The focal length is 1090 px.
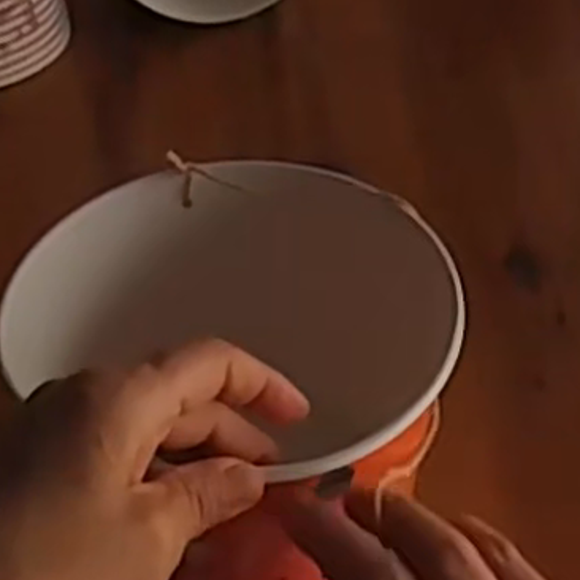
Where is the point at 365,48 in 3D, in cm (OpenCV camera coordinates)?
(5.2, -16.7, 76.6)

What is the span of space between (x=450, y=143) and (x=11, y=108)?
305mm

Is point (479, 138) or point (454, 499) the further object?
point (479, 138)

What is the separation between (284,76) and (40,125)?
0.17 meters

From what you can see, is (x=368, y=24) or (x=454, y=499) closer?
(x=454, y=499)

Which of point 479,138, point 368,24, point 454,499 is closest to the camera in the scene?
point 454,499

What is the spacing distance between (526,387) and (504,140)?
214mm

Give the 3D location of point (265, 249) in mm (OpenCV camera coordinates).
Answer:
(-10, -16, 423)

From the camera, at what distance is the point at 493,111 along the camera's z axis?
71.0 cm

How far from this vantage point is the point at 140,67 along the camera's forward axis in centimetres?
79.2

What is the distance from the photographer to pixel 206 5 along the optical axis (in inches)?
31.32

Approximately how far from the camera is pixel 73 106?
766 millimetres

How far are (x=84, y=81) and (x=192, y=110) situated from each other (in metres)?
0.09

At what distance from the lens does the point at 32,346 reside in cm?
37.6

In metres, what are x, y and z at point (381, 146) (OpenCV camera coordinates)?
(0.057, -0.090, 0.693)

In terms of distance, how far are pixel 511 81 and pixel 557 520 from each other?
1.128 ft

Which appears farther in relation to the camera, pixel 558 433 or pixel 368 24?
pixel 368 24

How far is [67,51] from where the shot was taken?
808 millimetres

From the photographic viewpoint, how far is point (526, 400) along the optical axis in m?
0.53

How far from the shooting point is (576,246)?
0.60 metres

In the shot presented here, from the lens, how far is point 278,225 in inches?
16.88

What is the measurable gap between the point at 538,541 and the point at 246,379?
0.21 metres

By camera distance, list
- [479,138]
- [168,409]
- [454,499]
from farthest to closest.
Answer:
1. [479,138]
2. [454,499]
3. [168,409]
